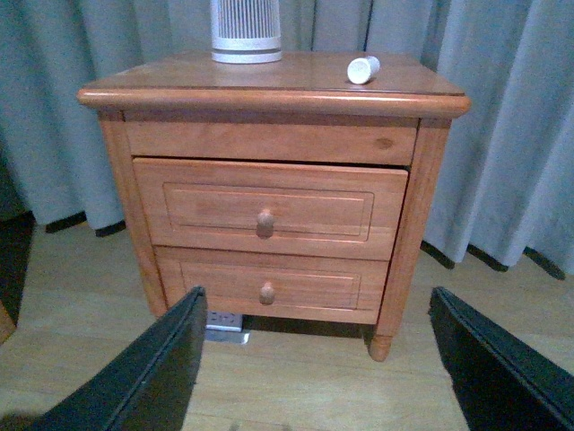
How far across, left or right, is the round knob @ column 264, row 222 from the jaws?
Answer:
Looks like 1.7 inches left.
Could you estimate how far the medicine bottle @ column 363, row 70 is from the fingertips of the gripper?
Answer:
Distance is 15.9 inches.
Estimate how much forward motion is left before the fingertips draw even with the round knob @ column 264, row 222.
Answer:
Roughly 14.7 inches ahead of the tips.
